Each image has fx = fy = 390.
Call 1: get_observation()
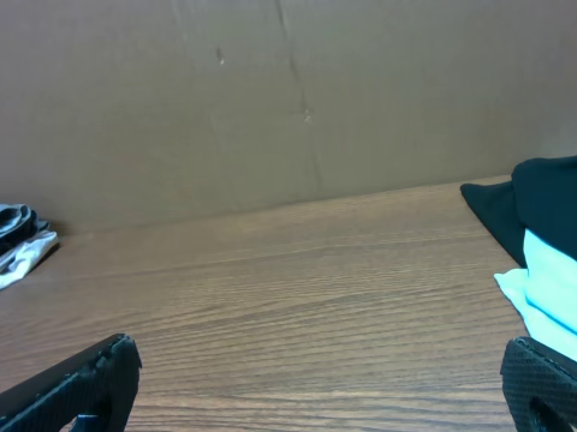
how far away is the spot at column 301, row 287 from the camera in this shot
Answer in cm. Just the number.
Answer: 44.0
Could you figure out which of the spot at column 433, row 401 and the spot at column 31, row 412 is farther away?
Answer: spot at column 433, row 401
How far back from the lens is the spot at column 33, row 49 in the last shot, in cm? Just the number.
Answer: 60.3
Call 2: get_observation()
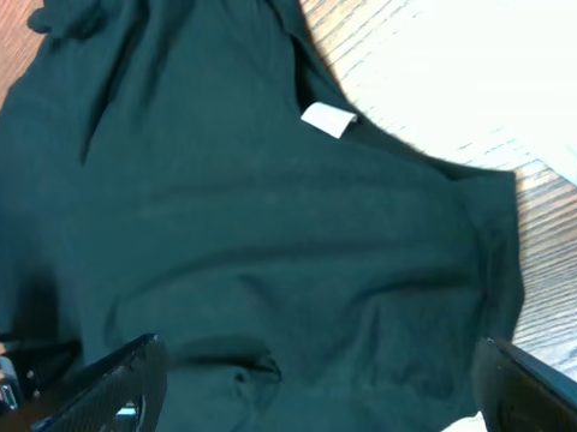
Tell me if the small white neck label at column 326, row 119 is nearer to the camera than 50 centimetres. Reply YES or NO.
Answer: YES
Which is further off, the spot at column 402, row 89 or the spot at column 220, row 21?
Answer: spot at column 220, row 21
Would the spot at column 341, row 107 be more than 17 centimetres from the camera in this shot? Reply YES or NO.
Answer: YES
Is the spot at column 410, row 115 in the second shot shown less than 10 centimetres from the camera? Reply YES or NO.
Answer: NO
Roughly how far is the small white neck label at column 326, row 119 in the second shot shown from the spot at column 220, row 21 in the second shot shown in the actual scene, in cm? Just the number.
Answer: 11.7
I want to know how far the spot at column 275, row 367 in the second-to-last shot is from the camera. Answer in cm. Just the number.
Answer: 34.2
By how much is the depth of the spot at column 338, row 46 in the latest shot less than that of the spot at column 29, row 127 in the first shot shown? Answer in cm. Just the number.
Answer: 41.7
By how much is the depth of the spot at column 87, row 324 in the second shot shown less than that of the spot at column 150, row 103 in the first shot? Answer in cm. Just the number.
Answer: 19.5
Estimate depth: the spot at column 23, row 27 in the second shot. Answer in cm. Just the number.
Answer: 41.5
